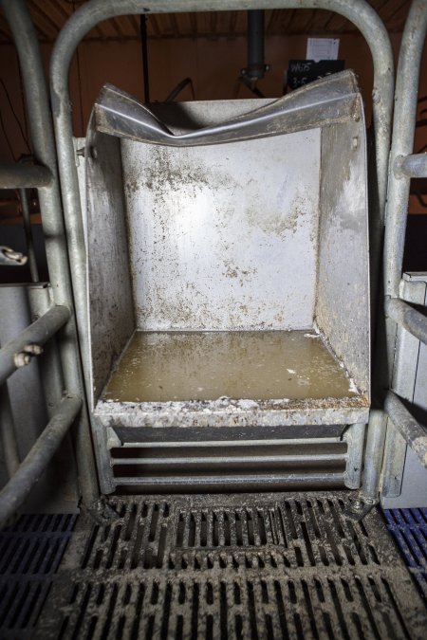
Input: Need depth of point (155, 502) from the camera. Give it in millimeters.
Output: 1094
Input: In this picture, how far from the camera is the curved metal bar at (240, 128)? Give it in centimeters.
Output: 88.6
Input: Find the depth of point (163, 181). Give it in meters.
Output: 1.071
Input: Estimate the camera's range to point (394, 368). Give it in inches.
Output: 40.1
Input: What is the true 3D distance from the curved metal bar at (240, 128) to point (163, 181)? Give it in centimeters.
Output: 23.2
